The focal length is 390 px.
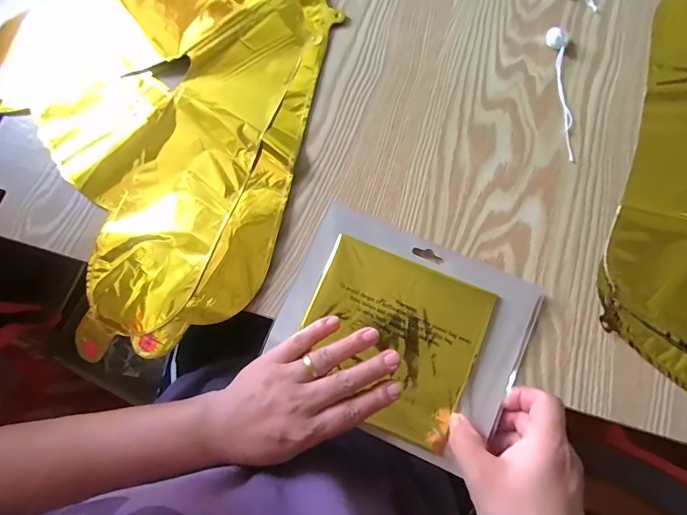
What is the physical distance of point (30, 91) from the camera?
0.432 metres

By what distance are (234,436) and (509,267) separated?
26.1 cm

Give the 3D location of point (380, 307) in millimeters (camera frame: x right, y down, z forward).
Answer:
(31, 42, 326)

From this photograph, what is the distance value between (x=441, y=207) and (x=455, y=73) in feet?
0.475

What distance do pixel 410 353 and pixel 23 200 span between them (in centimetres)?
38.5

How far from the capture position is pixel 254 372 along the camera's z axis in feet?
1.001

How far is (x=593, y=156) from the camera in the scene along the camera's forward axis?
36.0 cm

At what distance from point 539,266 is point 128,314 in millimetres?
360

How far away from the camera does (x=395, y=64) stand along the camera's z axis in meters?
0.393

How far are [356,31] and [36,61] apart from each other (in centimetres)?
35.4

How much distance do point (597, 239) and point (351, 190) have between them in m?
0.222

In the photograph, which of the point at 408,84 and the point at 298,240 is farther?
the point at 408,84

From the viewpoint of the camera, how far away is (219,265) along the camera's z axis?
13.34 inches

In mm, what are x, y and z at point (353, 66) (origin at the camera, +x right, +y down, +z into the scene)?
(10, -194, 394)

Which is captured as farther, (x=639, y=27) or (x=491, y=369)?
(x=639, y=27)

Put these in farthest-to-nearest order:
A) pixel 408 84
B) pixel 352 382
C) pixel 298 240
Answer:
pixel 408 84, pixel 298 240, pixel 352 382

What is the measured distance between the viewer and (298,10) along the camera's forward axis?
1.325ft

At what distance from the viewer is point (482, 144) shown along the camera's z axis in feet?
1.202

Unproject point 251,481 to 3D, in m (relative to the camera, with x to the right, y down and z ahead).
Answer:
(-0.067, 0.163, 0.283)

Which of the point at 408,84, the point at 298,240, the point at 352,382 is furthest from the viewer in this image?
the point at 408,84

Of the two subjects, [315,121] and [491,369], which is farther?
[315,121]

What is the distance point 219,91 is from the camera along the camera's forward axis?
0.376m

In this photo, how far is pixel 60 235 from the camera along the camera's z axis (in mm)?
359
